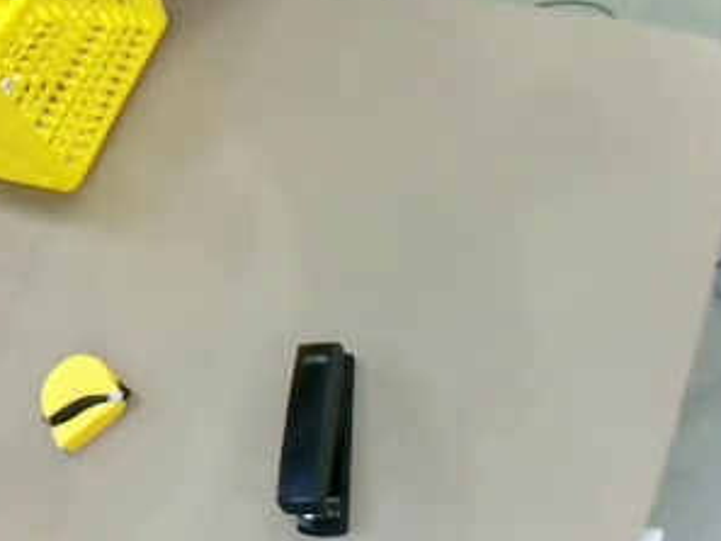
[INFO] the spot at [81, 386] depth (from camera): 60.1 cm
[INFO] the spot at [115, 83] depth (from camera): 70.5 cm
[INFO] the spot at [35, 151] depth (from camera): 63.7 cm
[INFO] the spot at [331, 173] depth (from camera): 64.9 cm
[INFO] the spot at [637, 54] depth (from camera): 62.6 cm
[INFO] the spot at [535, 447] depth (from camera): 52.6 cm
